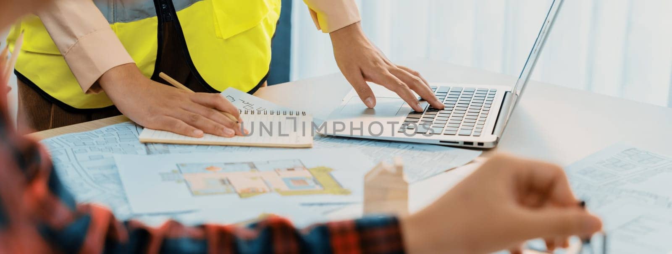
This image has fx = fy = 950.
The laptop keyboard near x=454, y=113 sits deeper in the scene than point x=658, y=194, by 0.24 m.
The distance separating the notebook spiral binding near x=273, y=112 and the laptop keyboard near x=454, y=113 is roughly 0.25 m.
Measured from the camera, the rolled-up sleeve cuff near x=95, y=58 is 1.31 m away.
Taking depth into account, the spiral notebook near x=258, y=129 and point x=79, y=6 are 0.31 m apart.
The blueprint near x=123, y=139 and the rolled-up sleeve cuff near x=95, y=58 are 0.14 m apart.
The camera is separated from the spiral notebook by 1.27 m.
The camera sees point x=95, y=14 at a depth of 1.32 m.
